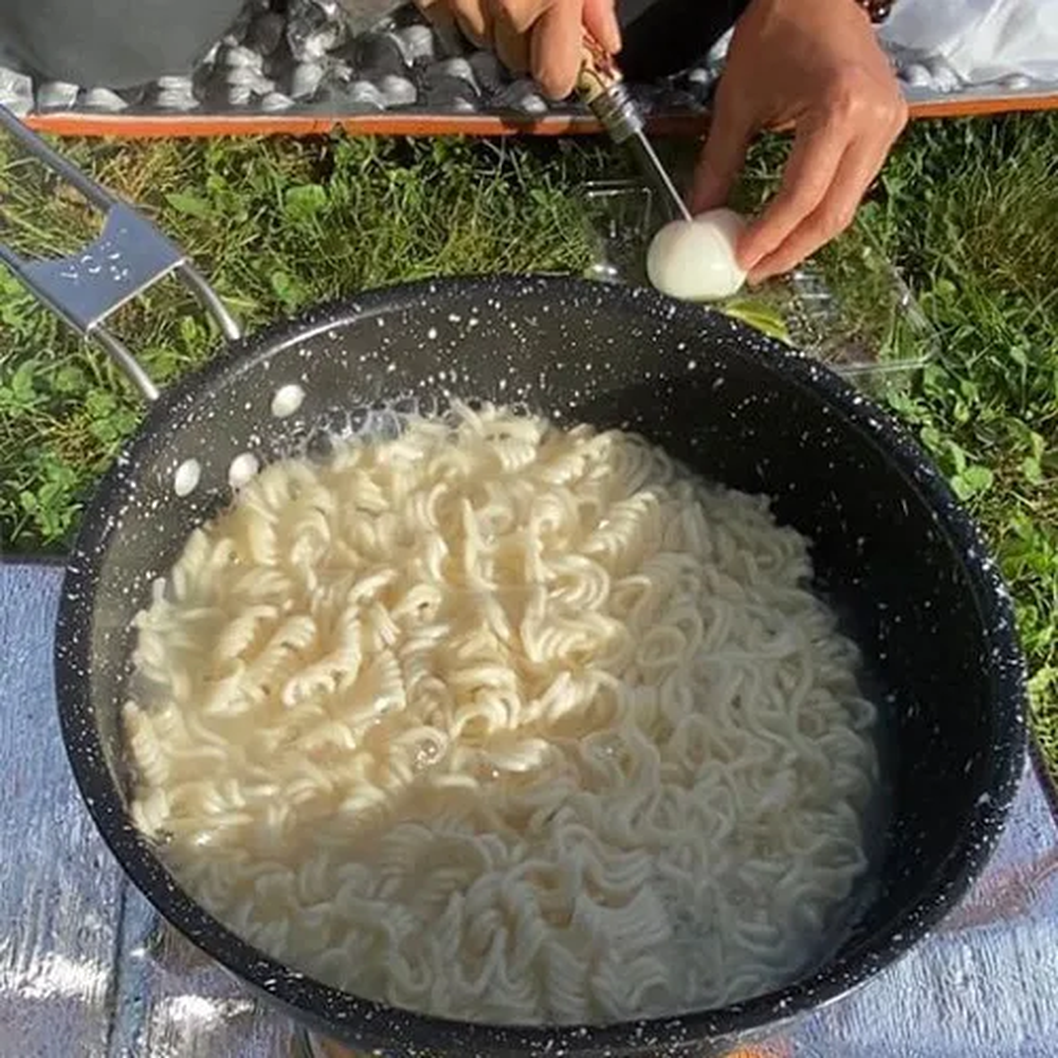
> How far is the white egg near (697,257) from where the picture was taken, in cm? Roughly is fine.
107
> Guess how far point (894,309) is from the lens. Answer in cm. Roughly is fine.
113
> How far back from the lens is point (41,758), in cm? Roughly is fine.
91
